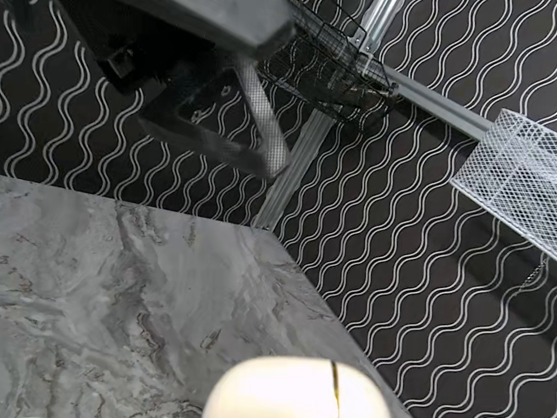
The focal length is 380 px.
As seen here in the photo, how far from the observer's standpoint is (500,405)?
0.52 metres

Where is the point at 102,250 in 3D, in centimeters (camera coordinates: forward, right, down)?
(51.7, -23.6, 5.4)

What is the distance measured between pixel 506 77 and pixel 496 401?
0.47m

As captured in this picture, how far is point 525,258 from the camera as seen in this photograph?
1.784 feet

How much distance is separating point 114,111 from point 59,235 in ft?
0.74

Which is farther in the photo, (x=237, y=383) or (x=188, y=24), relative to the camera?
(x=188, y=24)

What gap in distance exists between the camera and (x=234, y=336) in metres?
0.51

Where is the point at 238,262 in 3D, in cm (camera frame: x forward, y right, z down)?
(67.9, -7.1, 9.2)

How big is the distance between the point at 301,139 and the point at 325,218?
0.18 metres

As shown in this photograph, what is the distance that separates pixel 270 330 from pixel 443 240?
0.33 meters

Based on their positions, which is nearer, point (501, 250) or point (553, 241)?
point (553, 241)

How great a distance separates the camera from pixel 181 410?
0.37 meters

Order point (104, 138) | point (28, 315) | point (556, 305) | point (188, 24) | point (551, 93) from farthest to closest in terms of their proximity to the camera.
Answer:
1. point (104, 138)
2. point (551, 93)
3. point (556, 305)
4. point (28, 315)
5. point (188, 24)

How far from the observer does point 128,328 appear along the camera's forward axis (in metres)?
0.43

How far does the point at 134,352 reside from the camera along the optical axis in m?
0.41

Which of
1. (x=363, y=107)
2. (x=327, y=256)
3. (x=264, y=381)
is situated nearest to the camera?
(x=264, y=381)

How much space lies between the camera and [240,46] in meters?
0.10

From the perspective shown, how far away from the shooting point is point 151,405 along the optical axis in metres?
0.36

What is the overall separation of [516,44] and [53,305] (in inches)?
28.93

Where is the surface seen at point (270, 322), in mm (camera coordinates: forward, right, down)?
(582, -13, 166)

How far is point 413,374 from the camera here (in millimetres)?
620

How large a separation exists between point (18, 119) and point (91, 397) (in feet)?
1.37

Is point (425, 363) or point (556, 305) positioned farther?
point (425, 363)
